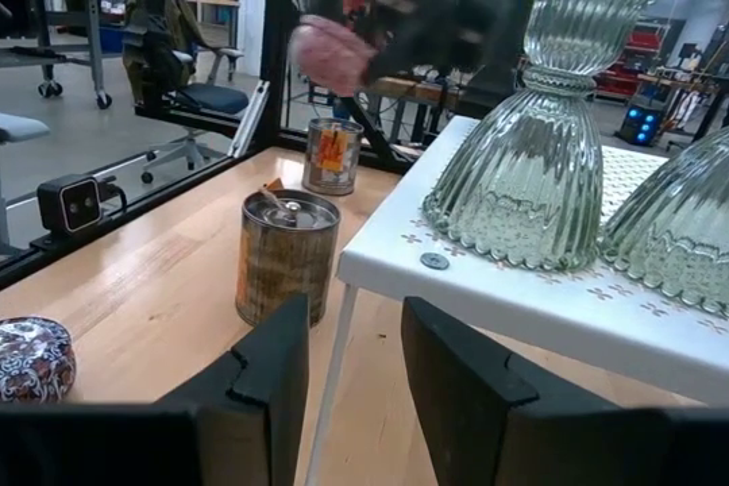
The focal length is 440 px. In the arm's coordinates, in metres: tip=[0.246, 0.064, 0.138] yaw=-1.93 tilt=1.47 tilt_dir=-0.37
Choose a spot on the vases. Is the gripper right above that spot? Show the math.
Vases: pixel (524, 161)
Spot straight below the gripper: below the picture
Gap right in the picture ≈ 0.060 m
Gap up in the picture ≈ 0.067 m
Picture right, in the arm's axes = (cos(yaw), sin(yaw)) = (cos(-1.93), sin(-1.93)) = (-0.352, -0.936)
Picture up, in the arm's axes = (-sin(yaw), cos(yaw)) = (0.936, -0.352)
Move = gap right * picture right + gap up * picture up = 0.060 * (-0.352, -0.936) + 0.067 * (0.936, -0.352) = (0.042, -0.080) m
New position = tip + move = (0.246, 0.064) + (0.042, -0.080) = (0.288, -0.016) m
Length of the move = sqrt(0.042^2 + (-0.080)^2) = 0.090 m
Lined up (within 0.02 m)? 0.090 >= 0.02, so no
